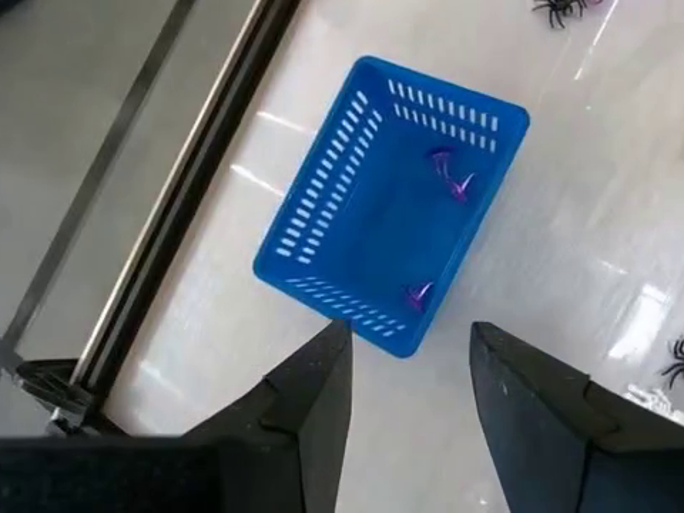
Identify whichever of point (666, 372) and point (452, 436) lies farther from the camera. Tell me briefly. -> The farther one is point (452, 436).
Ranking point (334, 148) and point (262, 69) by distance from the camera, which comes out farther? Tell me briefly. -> That would be point (262, 69).
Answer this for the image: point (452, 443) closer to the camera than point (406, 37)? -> yes
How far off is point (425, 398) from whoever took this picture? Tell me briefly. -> The depth is 297 millimetres.
